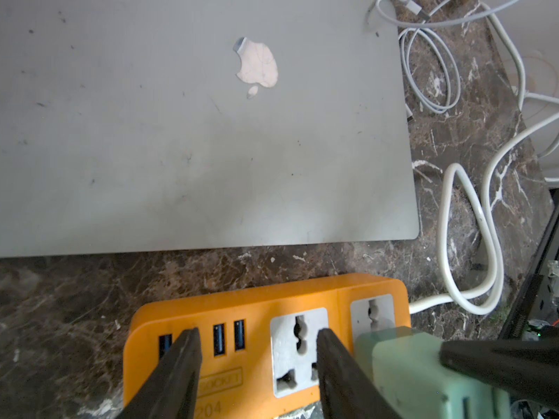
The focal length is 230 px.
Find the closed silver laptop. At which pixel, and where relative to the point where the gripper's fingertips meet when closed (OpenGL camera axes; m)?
[140, 126], offset (-0.058, 0.088, -0.014)

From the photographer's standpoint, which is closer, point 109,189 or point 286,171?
point 109,189

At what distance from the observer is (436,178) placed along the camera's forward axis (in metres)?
0.264

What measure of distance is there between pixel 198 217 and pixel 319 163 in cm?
9.0

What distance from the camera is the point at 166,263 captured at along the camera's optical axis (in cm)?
12.0

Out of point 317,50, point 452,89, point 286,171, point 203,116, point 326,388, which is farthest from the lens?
point 452,89

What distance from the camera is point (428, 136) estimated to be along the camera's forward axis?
10.49 inches

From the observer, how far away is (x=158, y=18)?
11.9cm

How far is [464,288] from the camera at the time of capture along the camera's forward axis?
0.266 metres

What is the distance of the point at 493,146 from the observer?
34.4 centimetres

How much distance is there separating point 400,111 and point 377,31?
0.069m

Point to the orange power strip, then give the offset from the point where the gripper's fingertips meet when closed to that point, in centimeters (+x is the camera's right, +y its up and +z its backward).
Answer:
(249,300), offset (-0.5, 0.8, -1.9)

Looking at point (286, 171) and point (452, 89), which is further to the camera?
point (452, 89)

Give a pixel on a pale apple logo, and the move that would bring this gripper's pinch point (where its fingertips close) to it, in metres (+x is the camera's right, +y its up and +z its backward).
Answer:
[258,66], offset (-0.004, 0.135, -0.054)

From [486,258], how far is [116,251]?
364 mm

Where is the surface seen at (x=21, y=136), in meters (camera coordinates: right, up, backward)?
(-0.105, 0.028, -0.085)

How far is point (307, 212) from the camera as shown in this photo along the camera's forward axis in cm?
15.5

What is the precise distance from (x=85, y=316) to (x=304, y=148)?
148 mm

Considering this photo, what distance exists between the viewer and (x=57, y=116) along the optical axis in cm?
9.1

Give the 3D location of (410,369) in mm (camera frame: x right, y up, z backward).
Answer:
(54, -62, -103)
